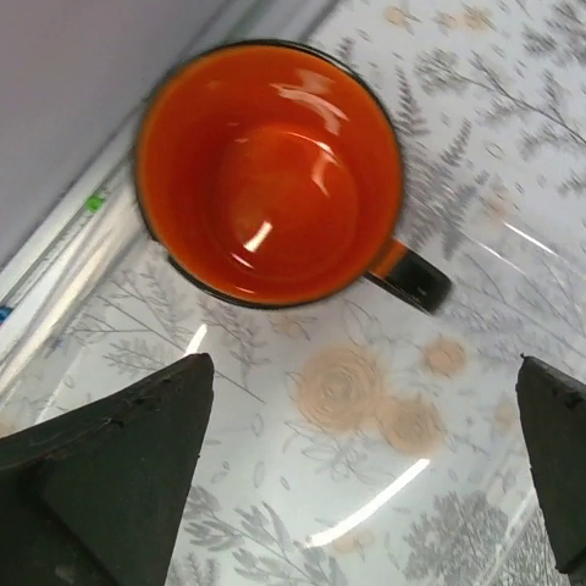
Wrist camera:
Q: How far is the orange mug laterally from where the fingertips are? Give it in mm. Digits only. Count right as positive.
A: -45
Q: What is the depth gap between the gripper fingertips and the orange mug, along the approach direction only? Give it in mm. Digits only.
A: 126
